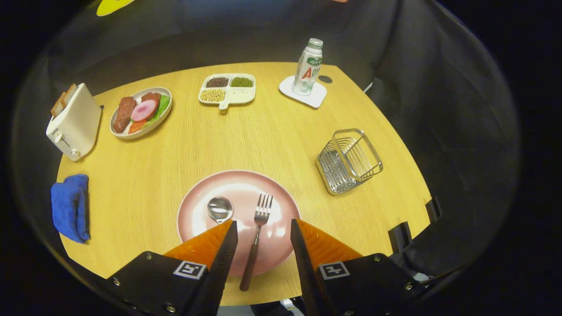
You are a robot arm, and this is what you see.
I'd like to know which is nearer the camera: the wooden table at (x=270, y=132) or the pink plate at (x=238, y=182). The pink plate.
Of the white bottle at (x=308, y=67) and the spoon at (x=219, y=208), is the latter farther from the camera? No.
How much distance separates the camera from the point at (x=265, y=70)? 56.5 cm.
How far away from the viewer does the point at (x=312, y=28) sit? 47.9 cm.
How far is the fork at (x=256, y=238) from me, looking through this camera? 24.3 cm.
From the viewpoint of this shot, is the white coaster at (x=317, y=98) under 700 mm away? Yes.
